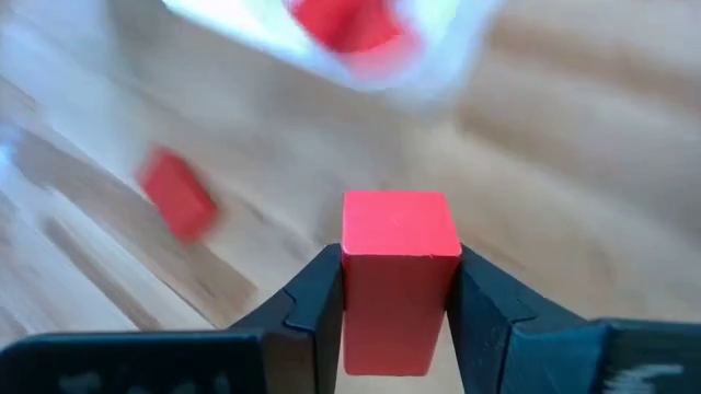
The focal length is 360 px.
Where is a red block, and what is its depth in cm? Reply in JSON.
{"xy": [400, 244], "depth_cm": 8.6}
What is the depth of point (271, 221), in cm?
22.6
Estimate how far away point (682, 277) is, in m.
0.15
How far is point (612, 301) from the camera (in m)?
0.16
